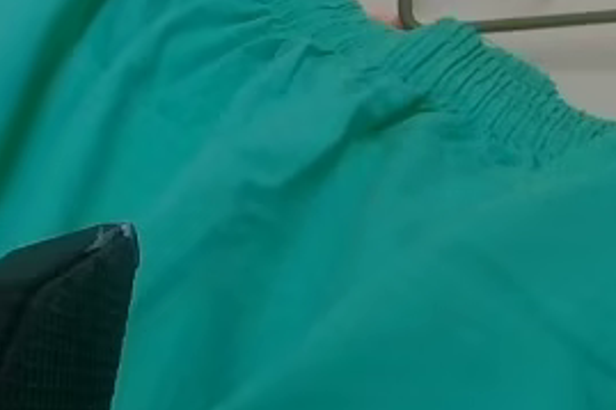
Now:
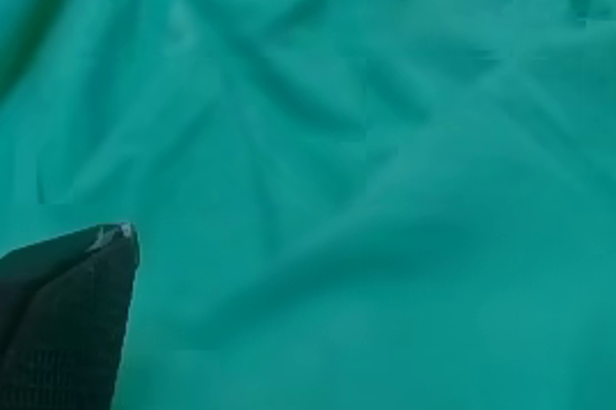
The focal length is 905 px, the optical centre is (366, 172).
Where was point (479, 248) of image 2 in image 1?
[424, 395]
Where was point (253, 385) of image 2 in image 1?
out of view
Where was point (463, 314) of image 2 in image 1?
out of view
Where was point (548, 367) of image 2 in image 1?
out of view
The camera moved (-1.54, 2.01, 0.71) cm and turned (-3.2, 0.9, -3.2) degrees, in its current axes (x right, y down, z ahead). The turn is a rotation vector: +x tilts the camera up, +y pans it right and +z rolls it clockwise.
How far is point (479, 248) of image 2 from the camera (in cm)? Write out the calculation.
In image 1: (424, 395)
Lens distortion: small
With the camera's turn undone = (424, 395) rotated by (3.2, -0.9, 3.2) degrees = (398, 344)
Parallax in y = 344 − 248 = 96 px
Pixels from centre = 344 − 172 = 172 px
Depth = (focal length × move down − pixels from centre × move ahead) ÷ parallax = (905 × 2.01 − 172 × 0.71) ÷ 96 = (1819.05 − 122.12) ÷ 96 = 1696.93 ÷ 96 = 17.7 cm
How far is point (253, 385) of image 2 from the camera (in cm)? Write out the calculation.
In image 1: out of view, so can't triangulate
Depth by eye ≈ 15.6 cm
